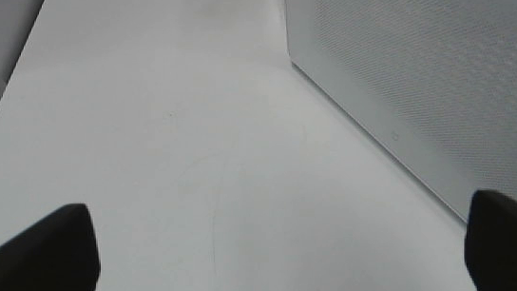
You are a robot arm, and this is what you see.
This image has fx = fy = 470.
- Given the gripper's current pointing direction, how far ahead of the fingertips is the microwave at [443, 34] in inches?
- Approx. 8.7 inches.
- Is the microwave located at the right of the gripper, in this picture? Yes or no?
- Yes.
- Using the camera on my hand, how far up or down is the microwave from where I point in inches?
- Up 0.9 inches.
